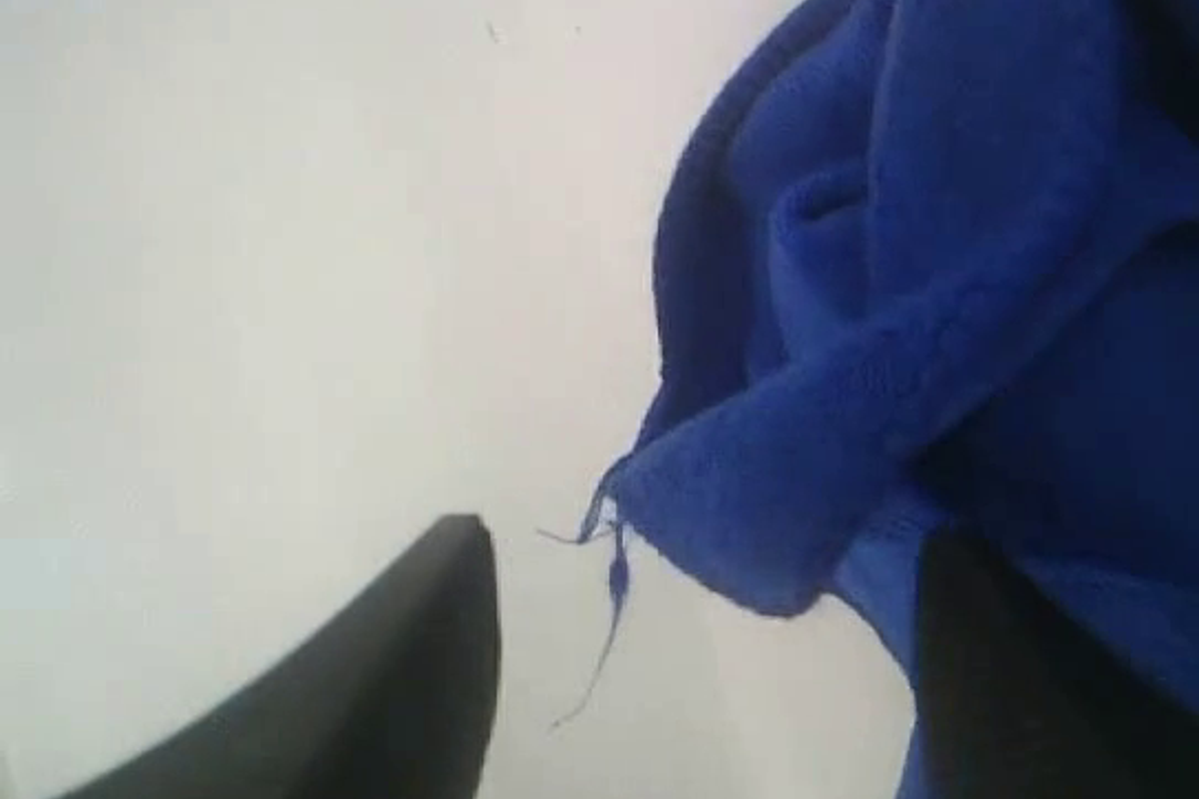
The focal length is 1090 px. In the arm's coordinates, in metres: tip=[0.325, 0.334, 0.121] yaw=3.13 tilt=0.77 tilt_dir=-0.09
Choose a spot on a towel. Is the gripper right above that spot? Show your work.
Towel: at (1164, 294)
Spot straight below the gripper: (945, 465)
Offset right in the picture ≈ 0.021 m
Offset up in the picture ≈ 0.027 m
Picture right, in the arm's axes = (cos(yaw), sin(yaw)) = (cos(3.13), sin(3.13)) = (-1.000, 0.012)
Picture up, in the arm's axes = (-sin(yaw), cos(yaw)) = (-0.012, -1.000)
Move = offset right * picture right + offset up * picture up = 0.021 * (-1.000, 0.012) + 0.027 * (-0.012, -1.000) = (-0.021, -0.027) m
Goal = tip + move = (0.325, 0.334) + (-0.021, -0.027) = (0.304, 0.307) m
Distance to move = sqrt((-0.021)^2 + (-0.027)^2) = 0.034 m
Lined up (within 0.02 m)? 0.034 >= 0.02, so no
